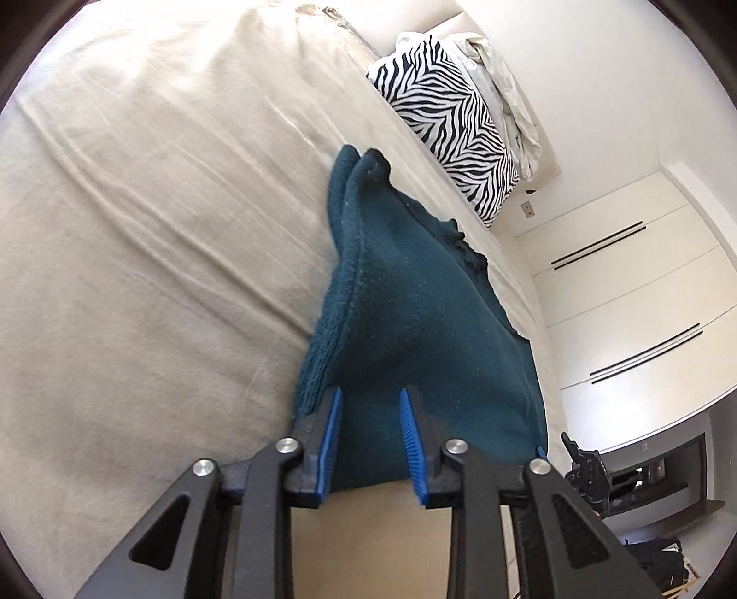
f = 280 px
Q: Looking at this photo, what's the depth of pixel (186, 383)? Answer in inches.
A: 3.1 in
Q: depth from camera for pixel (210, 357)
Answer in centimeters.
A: 8.8 cm
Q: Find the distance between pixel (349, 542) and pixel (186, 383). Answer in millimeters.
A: 97 mm
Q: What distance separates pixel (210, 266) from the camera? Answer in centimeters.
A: 9.8 cm
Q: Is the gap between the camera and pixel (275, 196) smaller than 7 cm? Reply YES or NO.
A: NO
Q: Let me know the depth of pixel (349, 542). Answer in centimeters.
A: 9.8 cm
